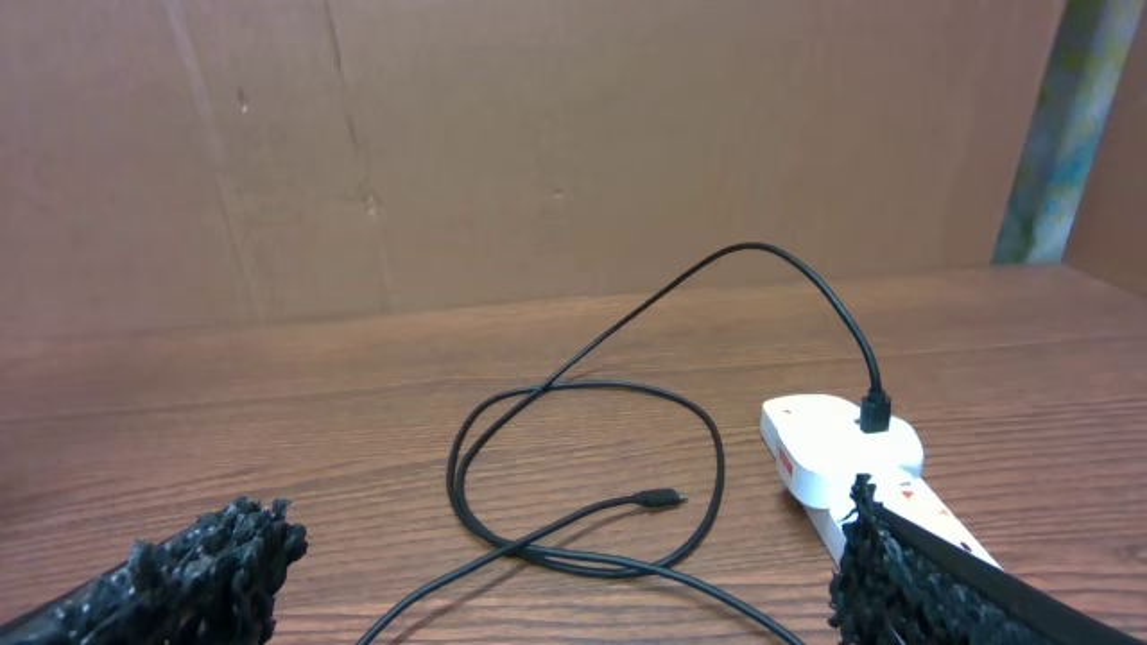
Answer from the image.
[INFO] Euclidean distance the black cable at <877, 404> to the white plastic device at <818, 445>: 4cm
